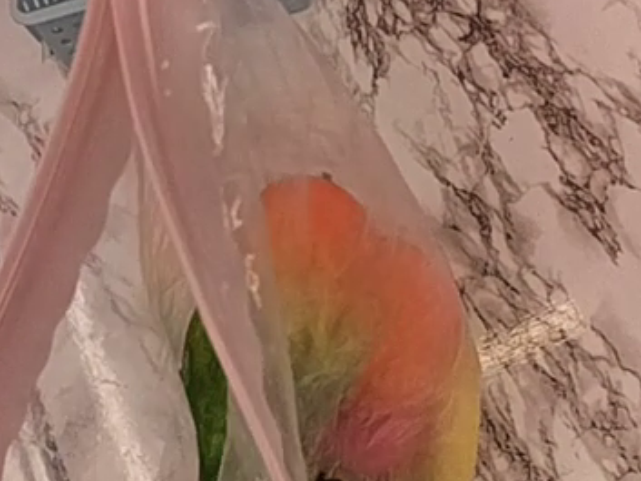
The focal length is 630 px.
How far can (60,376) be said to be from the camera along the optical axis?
0.373m

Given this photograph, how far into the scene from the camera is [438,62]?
1.403ft

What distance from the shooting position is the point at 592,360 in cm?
36.9

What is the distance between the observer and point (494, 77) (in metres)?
0.424

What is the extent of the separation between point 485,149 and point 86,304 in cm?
28.3

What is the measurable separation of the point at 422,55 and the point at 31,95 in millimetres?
294

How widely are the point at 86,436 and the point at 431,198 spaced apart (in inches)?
10.52

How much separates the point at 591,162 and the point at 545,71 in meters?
0.075

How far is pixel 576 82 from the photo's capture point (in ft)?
1.380

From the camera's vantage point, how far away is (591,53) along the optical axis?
0.427 metres

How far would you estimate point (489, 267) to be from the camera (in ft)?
1.273

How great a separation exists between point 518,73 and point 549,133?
0.050 metres

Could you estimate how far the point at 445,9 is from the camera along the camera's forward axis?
44.0 cm

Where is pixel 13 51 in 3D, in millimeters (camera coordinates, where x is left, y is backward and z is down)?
(246, -445, -149)

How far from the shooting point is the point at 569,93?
0.418 metres

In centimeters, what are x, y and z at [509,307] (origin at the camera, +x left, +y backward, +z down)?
(-11.8, -38.1, 4.3)

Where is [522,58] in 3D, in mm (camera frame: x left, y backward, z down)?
(-148, -427, -130)
